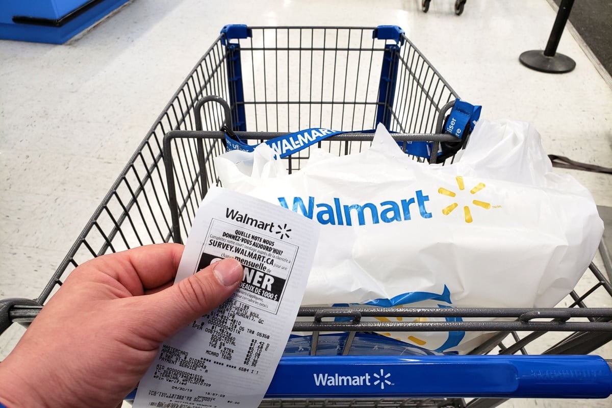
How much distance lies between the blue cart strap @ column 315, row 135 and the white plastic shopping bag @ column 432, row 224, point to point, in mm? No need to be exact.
Around 215 mm
